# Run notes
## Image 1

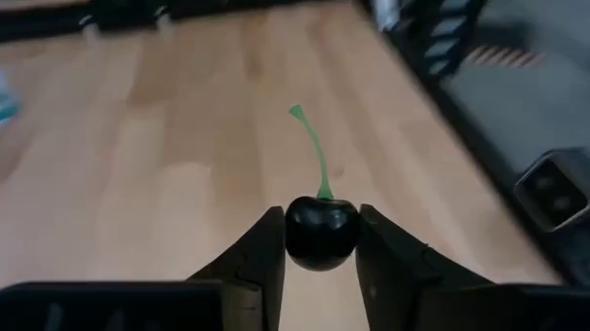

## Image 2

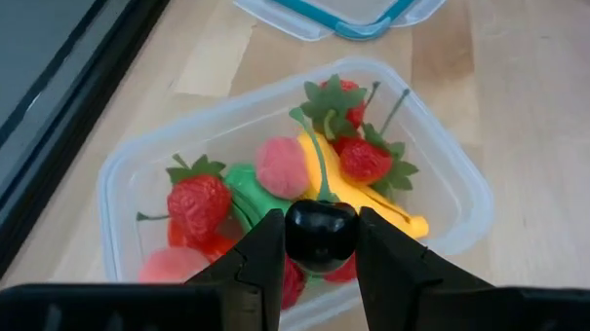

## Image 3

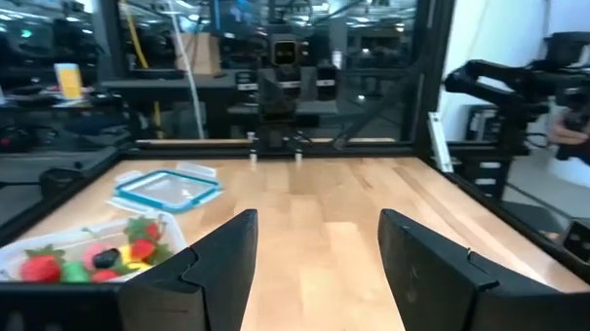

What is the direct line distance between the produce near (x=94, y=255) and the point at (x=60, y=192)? 11.2 in
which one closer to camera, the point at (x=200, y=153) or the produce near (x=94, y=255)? the produce near (x=94, y=255)
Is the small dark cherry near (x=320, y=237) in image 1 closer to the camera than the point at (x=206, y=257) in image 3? no
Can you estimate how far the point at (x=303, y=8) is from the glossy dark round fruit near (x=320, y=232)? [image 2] 10.0 in
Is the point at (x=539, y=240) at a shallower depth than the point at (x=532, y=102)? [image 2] yes
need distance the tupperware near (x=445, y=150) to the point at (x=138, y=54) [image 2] 10.5 in
